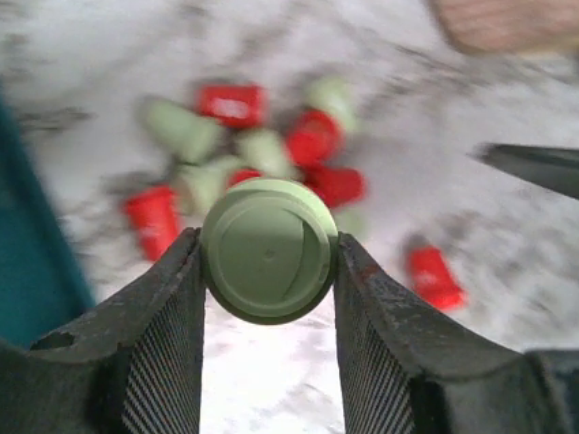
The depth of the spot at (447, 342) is 7.7 cm.
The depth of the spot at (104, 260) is 32.9 cm.
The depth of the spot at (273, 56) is 40.2 cm.
